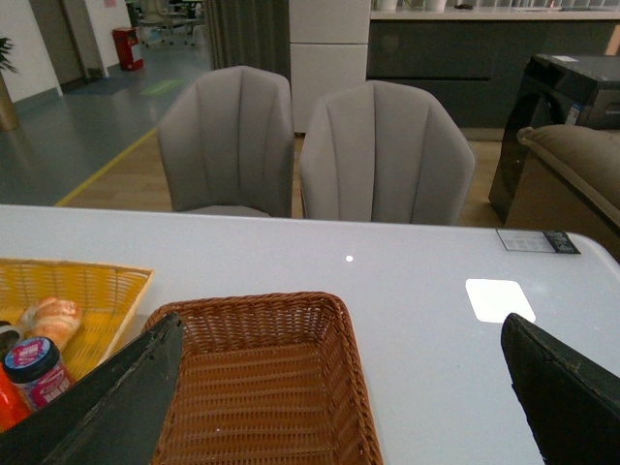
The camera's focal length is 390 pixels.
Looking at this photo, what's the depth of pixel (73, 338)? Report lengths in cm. around 53.1 centimetres
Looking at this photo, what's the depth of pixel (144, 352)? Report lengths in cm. around 8.1 centimetres
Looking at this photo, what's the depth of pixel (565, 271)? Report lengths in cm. around 69.9 centimetres
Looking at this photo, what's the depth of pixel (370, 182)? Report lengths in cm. around 103.2 centimetres
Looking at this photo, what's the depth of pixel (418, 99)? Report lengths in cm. around 97.9 centimetres
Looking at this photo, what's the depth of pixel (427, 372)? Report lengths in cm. around 49.5 centimetres
